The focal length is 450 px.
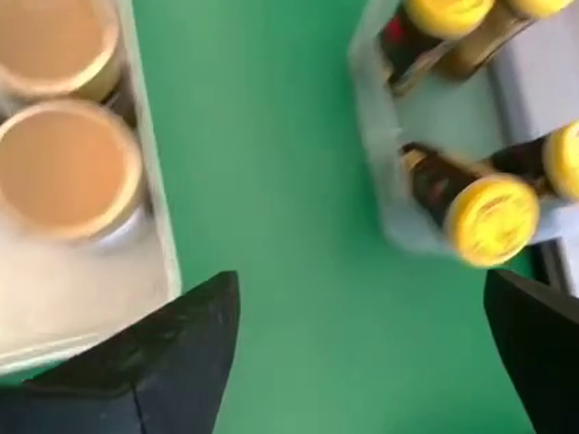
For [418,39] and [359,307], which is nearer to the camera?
[418,39]

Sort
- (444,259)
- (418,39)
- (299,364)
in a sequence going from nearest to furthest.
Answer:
(418,39), (299,364), (444,259)

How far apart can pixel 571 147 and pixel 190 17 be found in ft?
0.890

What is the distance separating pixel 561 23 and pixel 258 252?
331 mm

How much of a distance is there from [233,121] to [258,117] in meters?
0.018

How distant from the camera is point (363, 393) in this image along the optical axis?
0.317 m

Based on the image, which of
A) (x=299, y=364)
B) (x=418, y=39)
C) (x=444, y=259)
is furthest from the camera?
(x=444, y=259)

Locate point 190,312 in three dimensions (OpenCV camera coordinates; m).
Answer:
(-0.018, 0.017, 0.082)

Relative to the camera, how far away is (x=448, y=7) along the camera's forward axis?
0.796 feet

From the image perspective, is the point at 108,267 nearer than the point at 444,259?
Yes

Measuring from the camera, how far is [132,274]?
0.294 meters

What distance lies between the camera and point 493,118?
1.208 feet

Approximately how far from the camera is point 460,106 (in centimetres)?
36.5

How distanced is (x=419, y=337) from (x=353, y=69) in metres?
0.212

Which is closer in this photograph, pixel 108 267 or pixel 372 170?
pixel 108 267

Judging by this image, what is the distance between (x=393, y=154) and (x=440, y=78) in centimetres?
11.6

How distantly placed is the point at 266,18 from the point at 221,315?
0.995 feet

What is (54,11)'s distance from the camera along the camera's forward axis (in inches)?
7.84

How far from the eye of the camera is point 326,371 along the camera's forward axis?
0.313 m

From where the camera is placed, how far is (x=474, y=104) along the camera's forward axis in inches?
14.46

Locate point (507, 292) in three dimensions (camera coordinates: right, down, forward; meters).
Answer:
(0.047, 0.016, 0.093)

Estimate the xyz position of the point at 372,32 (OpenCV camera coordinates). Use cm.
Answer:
(5.7, -12.4, 29.6)

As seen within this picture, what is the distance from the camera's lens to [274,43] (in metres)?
0.341
